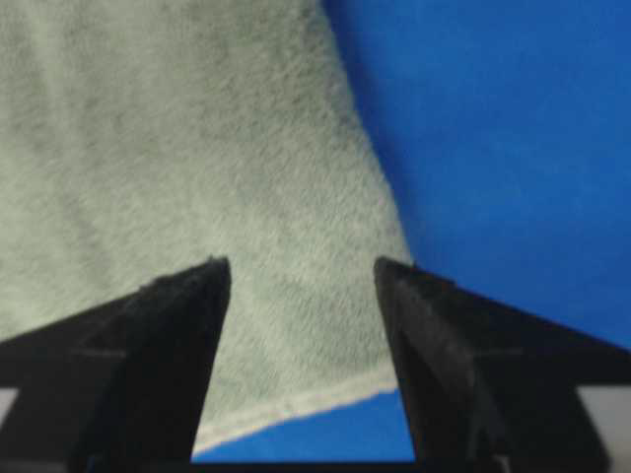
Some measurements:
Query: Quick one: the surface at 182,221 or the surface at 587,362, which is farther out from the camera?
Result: The surface at 182,221.
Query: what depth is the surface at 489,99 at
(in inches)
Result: 9.9 inches.
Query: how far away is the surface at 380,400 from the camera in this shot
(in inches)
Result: 10.9 inches.
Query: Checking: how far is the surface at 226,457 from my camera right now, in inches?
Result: 10.9 inches.
